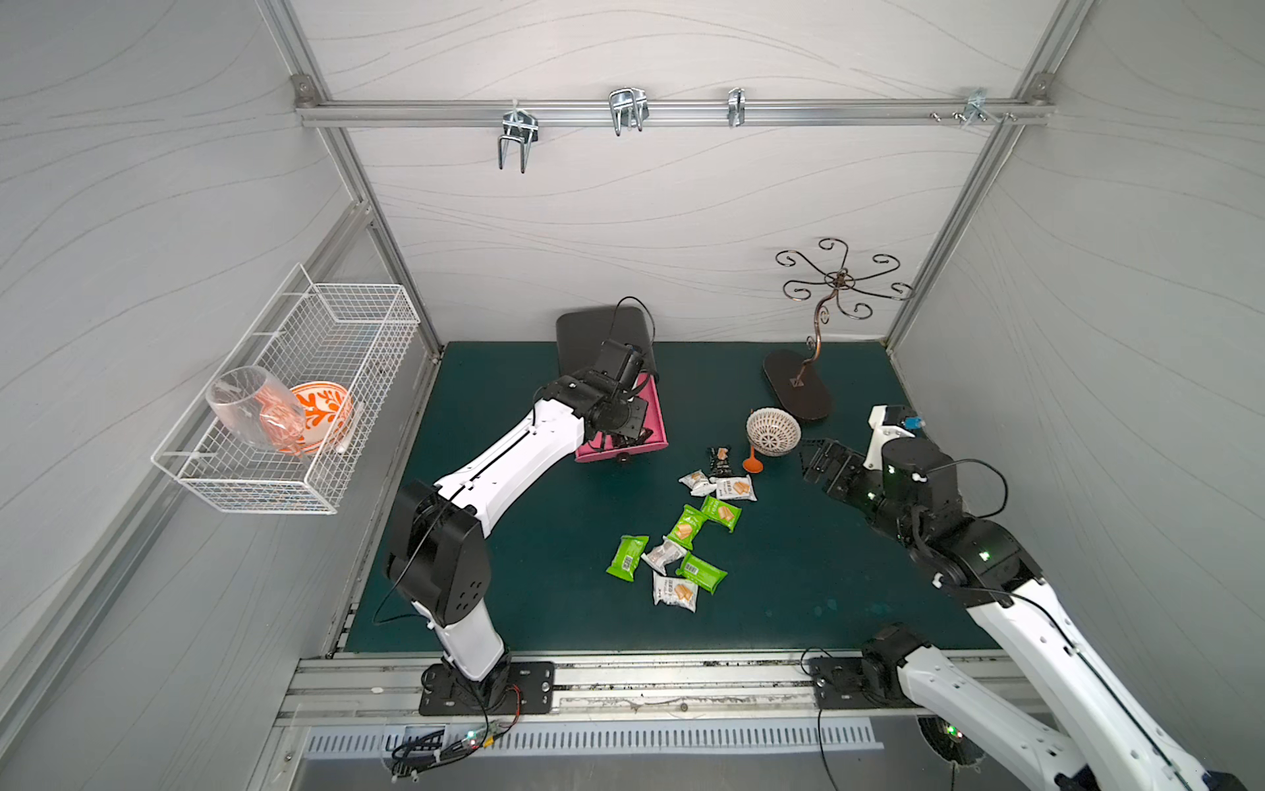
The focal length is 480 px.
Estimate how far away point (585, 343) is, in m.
1.031
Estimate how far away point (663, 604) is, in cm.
82.7
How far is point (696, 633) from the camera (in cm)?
81.7
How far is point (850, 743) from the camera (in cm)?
71.4
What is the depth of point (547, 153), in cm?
89.9
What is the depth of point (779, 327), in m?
1.234
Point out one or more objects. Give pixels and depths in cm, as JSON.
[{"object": "white cookie packet bottom", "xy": [674, 591], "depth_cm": 82.7}, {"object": "white wire basket", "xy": [313, 376], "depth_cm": 75.5}, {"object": "black metal jewelry stand", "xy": [806, 399], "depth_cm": 111.0}, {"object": "orange patterned bowl", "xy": [327, 407], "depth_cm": 68.6}, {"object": "green cookie packet", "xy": [624, 563], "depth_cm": 85.6}, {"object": "green cookie packet", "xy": [684, 531], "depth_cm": 91.1}]
